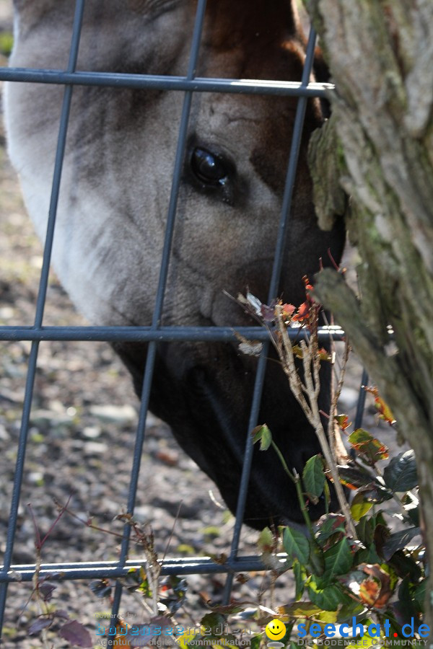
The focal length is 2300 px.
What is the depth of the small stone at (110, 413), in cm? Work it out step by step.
Edge pixels: (90, 413), (136, 414)
Actual span: about 5.8 cm
Span in pixels = sqrt((136 - 90)^2 + (414 - 413)^2) = 46 px
Distance from the camera = focal length * actual span / span in pixels = 2300 * 5.8 / 46 = 290.0 cm
